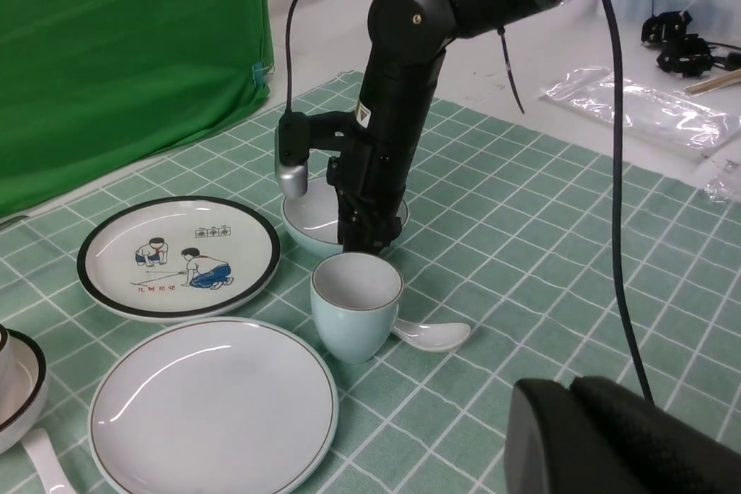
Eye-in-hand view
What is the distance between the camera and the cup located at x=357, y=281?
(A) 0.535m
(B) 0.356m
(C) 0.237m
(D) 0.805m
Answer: (A)
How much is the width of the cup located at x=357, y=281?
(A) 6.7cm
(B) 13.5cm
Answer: (A)
